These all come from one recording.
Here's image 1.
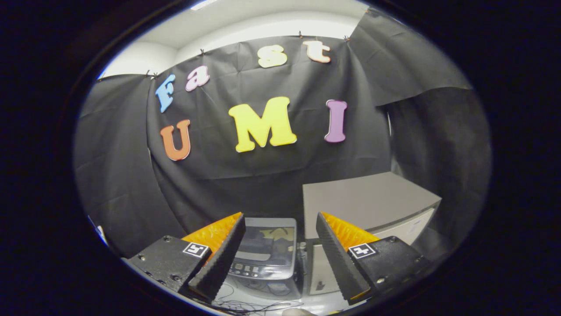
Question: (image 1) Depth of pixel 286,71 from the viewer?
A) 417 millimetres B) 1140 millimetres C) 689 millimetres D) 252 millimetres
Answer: C)

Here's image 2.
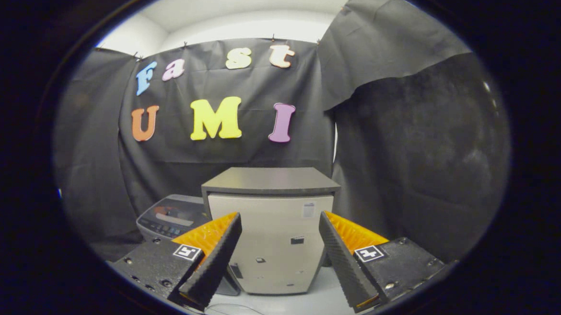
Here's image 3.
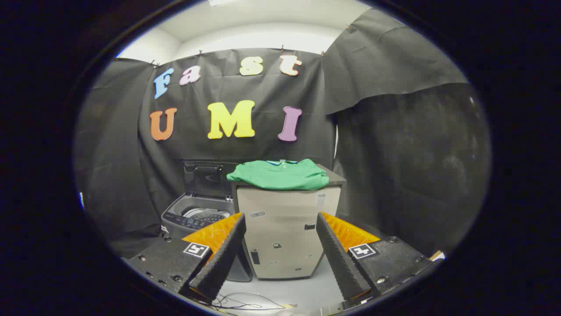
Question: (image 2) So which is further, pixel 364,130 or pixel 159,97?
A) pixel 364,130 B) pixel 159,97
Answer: B)

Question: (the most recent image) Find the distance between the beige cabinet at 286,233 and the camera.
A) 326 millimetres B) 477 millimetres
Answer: B)

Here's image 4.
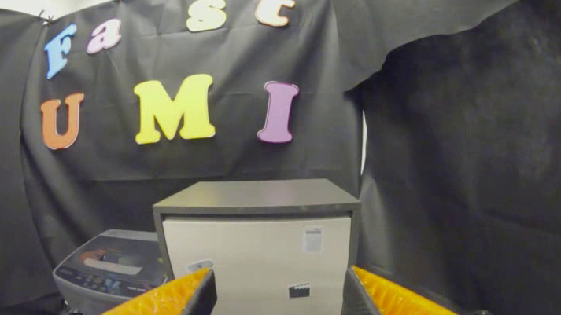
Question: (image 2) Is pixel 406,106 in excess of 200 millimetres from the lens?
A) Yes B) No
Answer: A)

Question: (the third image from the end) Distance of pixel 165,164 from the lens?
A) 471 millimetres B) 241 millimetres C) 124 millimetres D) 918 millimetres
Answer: D)

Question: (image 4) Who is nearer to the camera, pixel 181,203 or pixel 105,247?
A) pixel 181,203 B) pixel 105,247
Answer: A)

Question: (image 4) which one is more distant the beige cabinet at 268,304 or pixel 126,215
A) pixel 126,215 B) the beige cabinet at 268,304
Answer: A)

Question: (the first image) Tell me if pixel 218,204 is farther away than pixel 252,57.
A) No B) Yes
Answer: B)

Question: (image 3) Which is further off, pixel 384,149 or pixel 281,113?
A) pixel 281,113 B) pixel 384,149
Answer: A)

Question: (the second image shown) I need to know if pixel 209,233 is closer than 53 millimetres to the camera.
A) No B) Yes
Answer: A)

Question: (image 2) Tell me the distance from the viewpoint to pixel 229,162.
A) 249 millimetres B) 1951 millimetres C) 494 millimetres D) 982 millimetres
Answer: D)

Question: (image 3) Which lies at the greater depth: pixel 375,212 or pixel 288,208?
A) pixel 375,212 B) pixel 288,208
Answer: A)

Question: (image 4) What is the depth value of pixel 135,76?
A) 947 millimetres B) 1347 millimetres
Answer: A)

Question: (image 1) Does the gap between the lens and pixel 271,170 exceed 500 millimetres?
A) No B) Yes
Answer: B)

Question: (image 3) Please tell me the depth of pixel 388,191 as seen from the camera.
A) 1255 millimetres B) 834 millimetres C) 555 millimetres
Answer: C)

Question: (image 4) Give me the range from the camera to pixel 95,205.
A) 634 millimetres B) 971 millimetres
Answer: B)

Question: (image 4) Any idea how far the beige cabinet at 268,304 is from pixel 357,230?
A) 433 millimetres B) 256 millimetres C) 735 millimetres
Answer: B)

